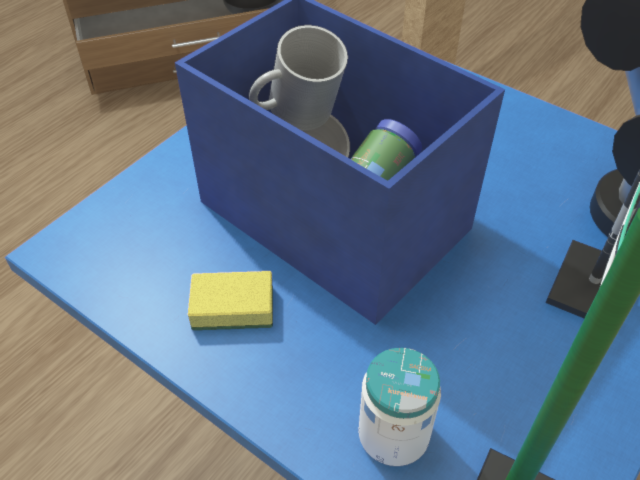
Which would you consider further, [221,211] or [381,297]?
[221,211]

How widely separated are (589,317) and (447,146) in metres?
0.29

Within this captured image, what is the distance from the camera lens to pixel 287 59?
845 mm

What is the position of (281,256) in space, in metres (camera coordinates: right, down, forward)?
(-0.048, 0.021, 0.866)

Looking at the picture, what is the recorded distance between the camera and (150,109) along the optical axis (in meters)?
2.42

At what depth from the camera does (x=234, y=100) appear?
2.402 ft

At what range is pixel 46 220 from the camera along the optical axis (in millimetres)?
2075

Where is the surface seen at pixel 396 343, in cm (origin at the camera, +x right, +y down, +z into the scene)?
(8.7, 11.7, 78.8)

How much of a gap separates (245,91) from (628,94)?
201.5 centimetres

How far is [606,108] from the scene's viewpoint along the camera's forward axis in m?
2.42

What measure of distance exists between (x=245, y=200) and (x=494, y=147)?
38.9cm

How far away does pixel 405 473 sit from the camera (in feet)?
2.26

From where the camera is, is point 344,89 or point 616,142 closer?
point 616,142

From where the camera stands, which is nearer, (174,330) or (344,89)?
(174,330)

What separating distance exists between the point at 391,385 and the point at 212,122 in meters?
0.36

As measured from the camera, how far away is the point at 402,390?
24.50 inches

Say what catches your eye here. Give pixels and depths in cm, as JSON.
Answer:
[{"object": "jar", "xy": [398, 406], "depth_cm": 61.2}]

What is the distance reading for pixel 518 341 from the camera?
78.9 centimetres
